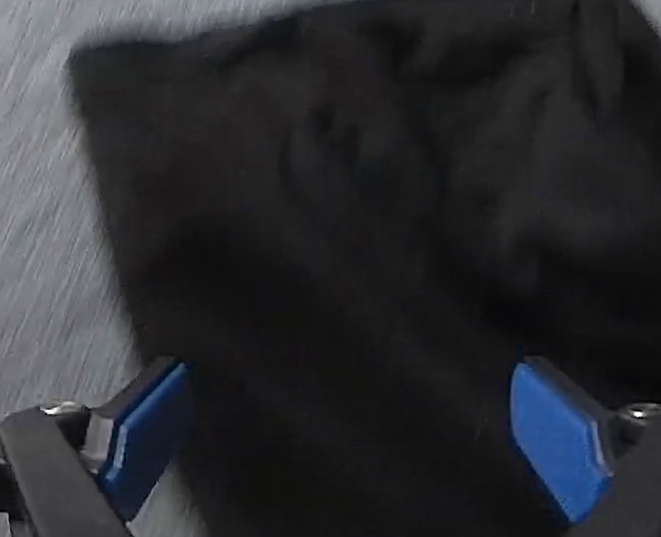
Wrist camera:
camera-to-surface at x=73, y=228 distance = 9.9 in
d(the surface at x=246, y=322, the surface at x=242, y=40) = 4.4 in
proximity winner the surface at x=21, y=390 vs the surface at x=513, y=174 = the surface at x=21, y=390
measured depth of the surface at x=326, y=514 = 8.6 in
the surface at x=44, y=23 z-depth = 11.3 in
